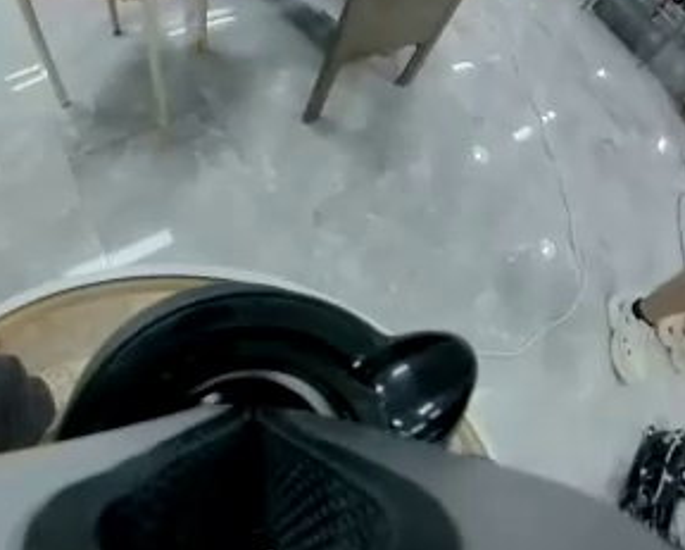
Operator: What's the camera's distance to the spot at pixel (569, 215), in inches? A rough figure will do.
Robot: 48
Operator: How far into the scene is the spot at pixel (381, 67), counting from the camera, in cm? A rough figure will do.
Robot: 115
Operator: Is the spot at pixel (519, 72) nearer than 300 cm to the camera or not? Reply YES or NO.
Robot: YES
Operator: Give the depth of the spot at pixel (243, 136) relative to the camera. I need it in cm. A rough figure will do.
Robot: 87
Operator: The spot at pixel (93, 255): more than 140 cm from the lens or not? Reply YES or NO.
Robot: NO
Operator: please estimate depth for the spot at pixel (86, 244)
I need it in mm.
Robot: 658
